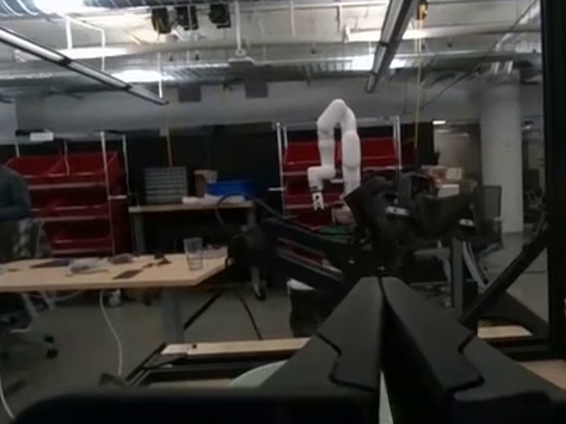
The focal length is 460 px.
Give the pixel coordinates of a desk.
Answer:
(61, 266)

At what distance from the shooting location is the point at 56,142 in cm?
529.8

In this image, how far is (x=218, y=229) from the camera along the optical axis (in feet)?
15.882

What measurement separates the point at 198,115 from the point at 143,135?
638 millimetres

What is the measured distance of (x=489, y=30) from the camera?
4336mm

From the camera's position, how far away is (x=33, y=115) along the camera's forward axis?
5.624 meters

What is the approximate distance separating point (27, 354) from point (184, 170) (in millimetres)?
2198

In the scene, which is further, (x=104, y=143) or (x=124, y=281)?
(x=104, y=143)

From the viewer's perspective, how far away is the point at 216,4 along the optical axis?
456.6cm

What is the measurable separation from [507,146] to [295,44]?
104.17 inches

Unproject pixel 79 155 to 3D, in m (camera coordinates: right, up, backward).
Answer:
(-2.154, 0.605, -5.218)

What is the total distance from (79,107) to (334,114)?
393.8 centimetres

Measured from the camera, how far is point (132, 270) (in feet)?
8.338

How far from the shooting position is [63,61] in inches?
196.06

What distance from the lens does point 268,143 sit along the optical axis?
5.042m

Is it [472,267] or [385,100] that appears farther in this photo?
[385,100]

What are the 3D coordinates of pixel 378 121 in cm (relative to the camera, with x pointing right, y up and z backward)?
(99.5, 93.7, -464.7)

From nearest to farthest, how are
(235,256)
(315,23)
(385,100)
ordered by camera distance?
1. (235,256)
2. (315,23)
3. (385,100)
